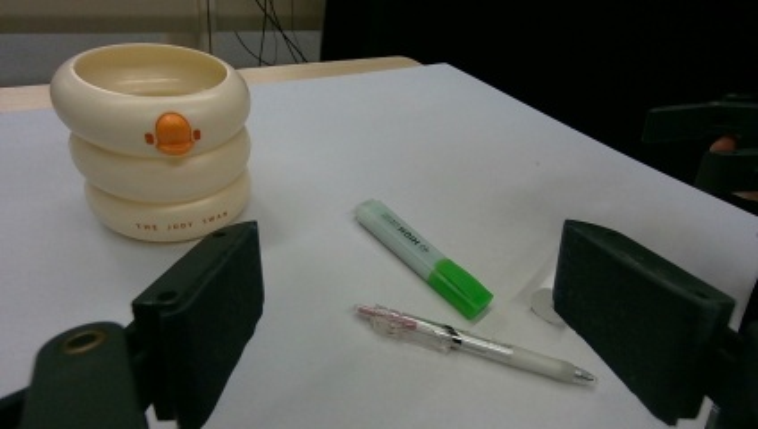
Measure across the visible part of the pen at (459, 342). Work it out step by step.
Actual size ≈ 15.0 cm
Edge pixels: (358, 313), (595, 381)
Apparent size = √((595 - 358)² + (381 - 313)²) = 247 px
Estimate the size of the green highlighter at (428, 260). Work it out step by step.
Actual size ≈ 11.9 cm
Edge pixels: (363, 203), (483, 309)
Apparent size = √((483 - 363)² + (309 - 203)²) = 160 px
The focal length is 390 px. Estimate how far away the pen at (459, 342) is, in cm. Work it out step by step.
Depth = focal length · actual size / apparent size = 390 · 15.0 / 247 = 23.7 cm
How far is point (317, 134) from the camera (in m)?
0.403
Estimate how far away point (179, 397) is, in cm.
6.6
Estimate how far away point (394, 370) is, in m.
0.216
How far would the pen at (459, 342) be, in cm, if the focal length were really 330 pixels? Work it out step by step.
Depth = focal length · actual size / apparent size = 330 · 15.0 / 247 = 20.0 cm
